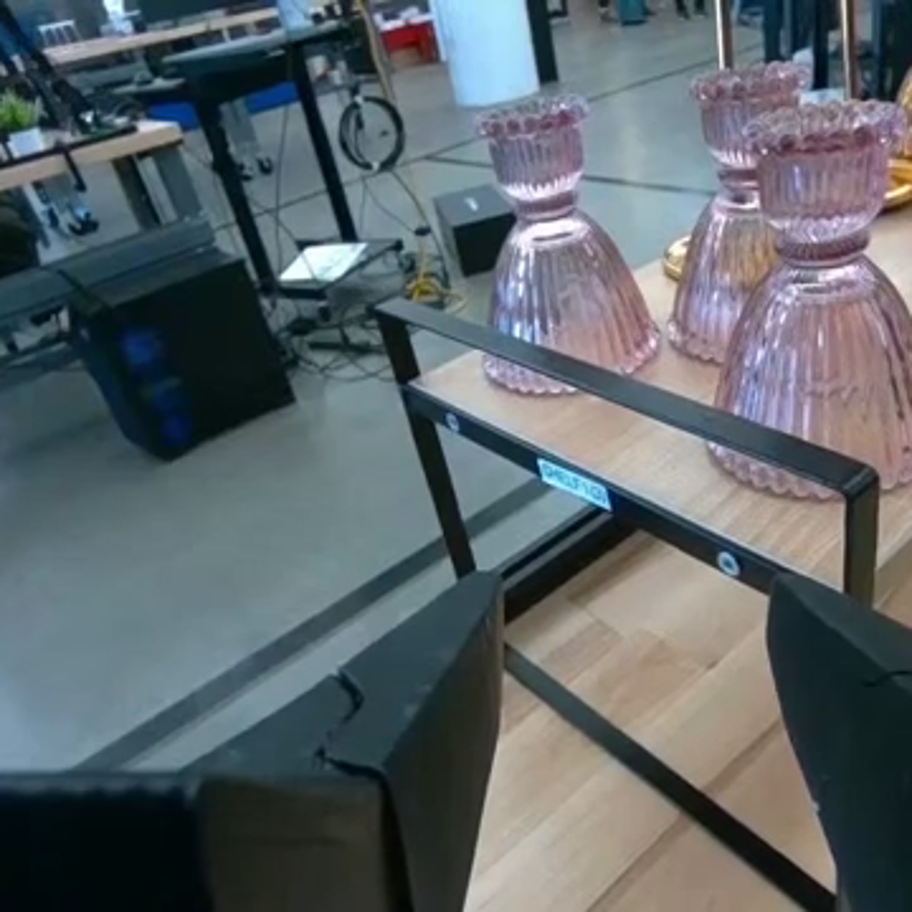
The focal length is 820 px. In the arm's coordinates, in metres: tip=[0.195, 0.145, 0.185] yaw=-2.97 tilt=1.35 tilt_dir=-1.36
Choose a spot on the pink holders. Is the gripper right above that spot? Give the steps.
Pink holders: at (824, 302)
Going straight down, the gripper lands: below the picture
Offset right in the picture: about 0.058 m
Offset up in the picture: about 0.131 m
Picture right, in the arm's axes = (cos(yaw), sin(yaw)) = (cos(-2.97), sin(-2.97)) = (-0.985, -0.171)
Picture up, in the arm's axes = (-sin(yaw), cos(yaw)) = (0.171, -0.985)
Move = offset right * picture right + offset up * picture up = 0.058 * (-0.985, -0.171) + 0.131 * (0.171, -0.985) = (-0.035, -0.139) m
New position = tip + move = (0.195, 0.145) + (-0.035, -0.139) = (0.160, 0.006) m
Length of the move = sqrt((-0.035)^2 + (-0.139)^2) = 0.143 m
Lined up (within 0.02 m)? 0.143 >= 0.02, so no
